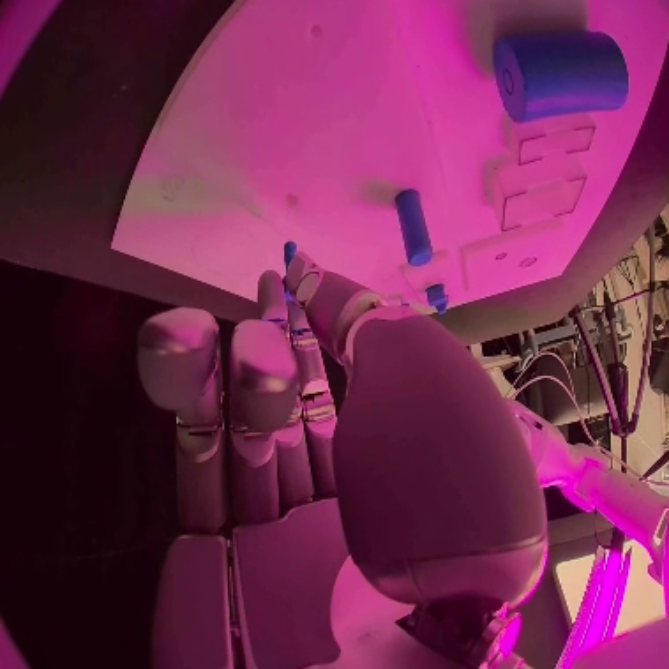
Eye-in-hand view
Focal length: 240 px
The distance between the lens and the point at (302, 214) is 16.5 cm.
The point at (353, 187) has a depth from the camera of 14.7 cm.
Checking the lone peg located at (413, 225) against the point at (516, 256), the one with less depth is the lone peg located at (413, 225).
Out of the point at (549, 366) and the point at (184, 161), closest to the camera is the point at (184, 161).
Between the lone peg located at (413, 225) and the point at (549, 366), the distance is 169.3 cm.
